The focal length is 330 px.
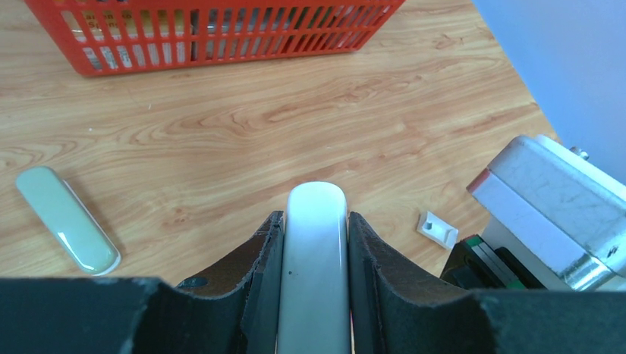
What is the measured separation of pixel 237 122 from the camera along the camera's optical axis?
0.41 m

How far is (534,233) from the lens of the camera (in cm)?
8.6

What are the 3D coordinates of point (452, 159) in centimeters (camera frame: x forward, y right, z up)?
(51.2, 22.1, 2.7)

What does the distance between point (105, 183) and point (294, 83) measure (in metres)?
0.26

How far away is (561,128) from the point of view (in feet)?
2.19

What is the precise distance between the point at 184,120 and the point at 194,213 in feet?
0.37

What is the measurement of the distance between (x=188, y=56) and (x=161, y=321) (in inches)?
15.99

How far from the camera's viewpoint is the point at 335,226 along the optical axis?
0.13 meters

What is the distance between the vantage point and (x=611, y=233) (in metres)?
0.07

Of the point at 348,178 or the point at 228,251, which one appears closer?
the point at 228,251

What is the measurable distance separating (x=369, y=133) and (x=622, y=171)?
523mm

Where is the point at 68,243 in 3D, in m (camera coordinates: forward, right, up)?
(0.273, -0.203, -0.055)

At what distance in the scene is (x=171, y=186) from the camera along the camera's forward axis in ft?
1.17

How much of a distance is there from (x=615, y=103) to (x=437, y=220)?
0.45 meters

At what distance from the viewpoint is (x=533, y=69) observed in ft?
2.23

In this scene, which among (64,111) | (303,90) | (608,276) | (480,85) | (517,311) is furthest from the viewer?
(480,85)

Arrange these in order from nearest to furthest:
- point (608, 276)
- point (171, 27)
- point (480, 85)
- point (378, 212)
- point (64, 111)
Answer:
point (608, 276), point (171, 27), point (64, 111), point (378, 212), point (480, 85)

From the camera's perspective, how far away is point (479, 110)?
1.894ft

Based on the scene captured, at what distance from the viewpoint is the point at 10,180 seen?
312 millimetres

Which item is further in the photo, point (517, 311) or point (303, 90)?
point (303, 90)

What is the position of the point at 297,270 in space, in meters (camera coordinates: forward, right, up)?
(0.083, -0.004, -0.024)

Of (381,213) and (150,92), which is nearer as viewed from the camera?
(150,92)

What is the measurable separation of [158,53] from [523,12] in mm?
704
